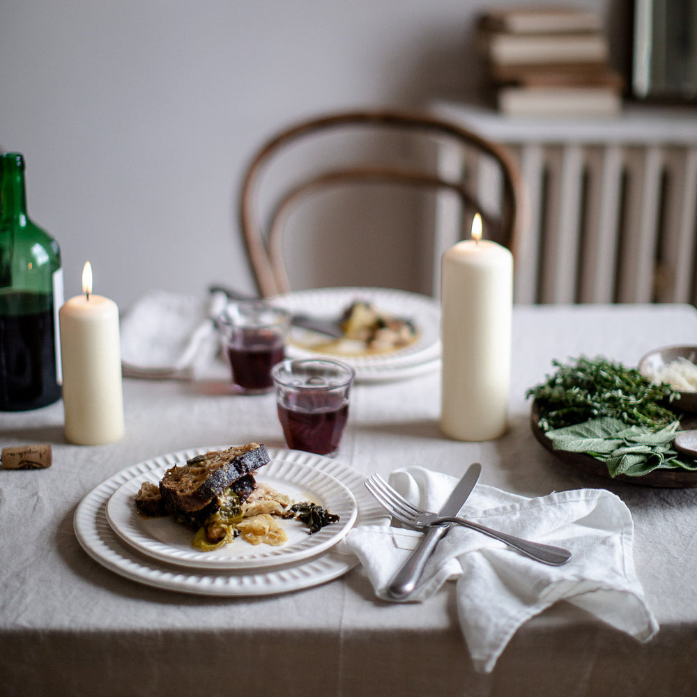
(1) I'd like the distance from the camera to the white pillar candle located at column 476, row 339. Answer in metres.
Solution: 1.306
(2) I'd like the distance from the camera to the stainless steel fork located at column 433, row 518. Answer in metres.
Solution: 1.117
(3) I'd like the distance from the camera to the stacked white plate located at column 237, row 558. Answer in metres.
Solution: 1.049
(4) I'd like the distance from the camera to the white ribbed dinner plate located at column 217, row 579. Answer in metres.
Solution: 1.039
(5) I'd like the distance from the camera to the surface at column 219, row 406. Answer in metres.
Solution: 1.442
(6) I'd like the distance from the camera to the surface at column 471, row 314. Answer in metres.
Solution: 1.300
